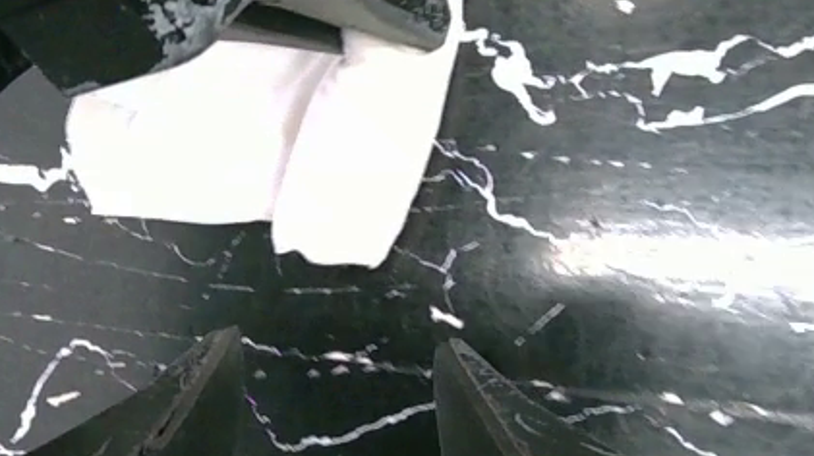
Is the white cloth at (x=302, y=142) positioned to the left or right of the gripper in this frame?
Left!
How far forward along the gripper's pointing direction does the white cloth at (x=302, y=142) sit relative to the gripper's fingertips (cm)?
6.8cm forward.
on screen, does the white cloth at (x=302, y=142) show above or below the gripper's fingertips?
Above.
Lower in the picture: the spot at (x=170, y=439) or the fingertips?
The spot at (x=170, y=439).
